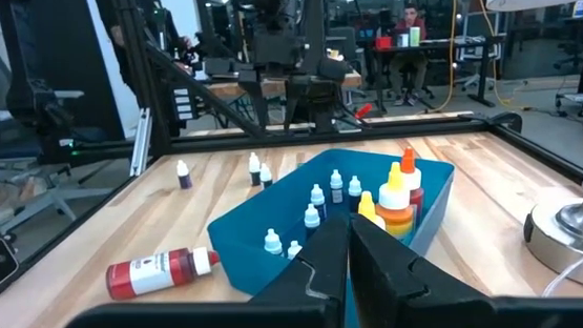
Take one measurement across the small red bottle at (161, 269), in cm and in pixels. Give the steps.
Actual size ≈ 3.4 cm
Edge pixels: (158, 253), (166, 287)
Size in pixels = sqrt((166 - 158)^2 + (287 - 253)^2) = 35 px
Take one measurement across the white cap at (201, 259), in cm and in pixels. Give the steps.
Actual size ≈ 2.6 cm
Edge pixels: (199, 248), (204, 273)
Size in pixels = sqrt((204 - 199)^2 + (273 - 248)^2) = 25 px
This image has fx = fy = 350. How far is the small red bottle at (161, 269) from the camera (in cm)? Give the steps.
Distance from the camera = focal length * actual size / size in pixels = 350 * 3.4 / 35 = 34.0 cm
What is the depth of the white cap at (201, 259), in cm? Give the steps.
Distance from the camera = focal length * actual size / size in pixels = 350 * 2.6 / 25 = 36.4 cm
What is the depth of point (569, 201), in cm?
38.4
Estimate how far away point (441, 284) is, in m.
0.07
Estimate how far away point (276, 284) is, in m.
0.07
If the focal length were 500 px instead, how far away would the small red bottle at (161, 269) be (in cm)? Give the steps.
Distance from the camera = focal length * actual size / size in pixels = 500 * 3.4 / 35 = 48.6 cm
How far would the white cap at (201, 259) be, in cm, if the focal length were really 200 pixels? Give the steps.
Distance from the camera = focal length * actual size / size in pixels = 200 * 2.6 / 25 = 20.8 cm
